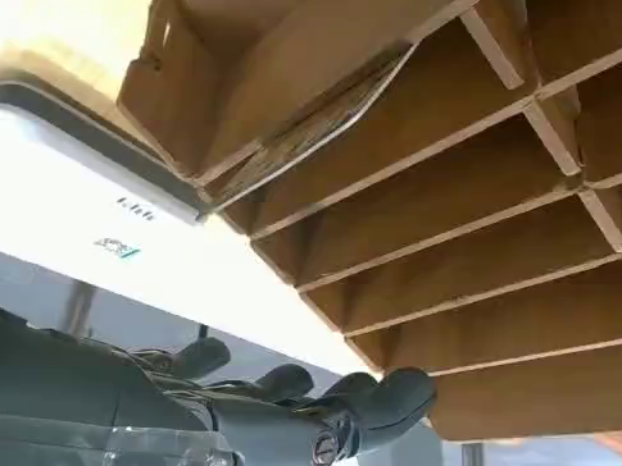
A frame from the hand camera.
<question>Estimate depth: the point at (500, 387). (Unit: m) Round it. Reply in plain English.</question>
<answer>Relative to the camera, the point at (500, 387) sits at a depth of 0.21 metres.</answer>
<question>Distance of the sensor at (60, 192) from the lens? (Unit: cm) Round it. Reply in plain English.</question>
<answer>Relative to the camera, the sensor at (60, 192) sits at a depth of 29 centimetres.</answer>
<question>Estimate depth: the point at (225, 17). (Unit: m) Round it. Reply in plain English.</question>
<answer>The point at (225, 17) sits 0.20 metres from the camera.</answer>
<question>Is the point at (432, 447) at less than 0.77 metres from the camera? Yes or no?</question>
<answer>no</answer>
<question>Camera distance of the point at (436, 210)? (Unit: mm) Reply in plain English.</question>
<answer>The point at (436, 210) sits 169 millimetres from the camera.</answer>
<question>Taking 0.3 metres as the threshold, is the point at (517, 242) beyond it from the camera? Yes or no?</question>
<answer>no</answer>
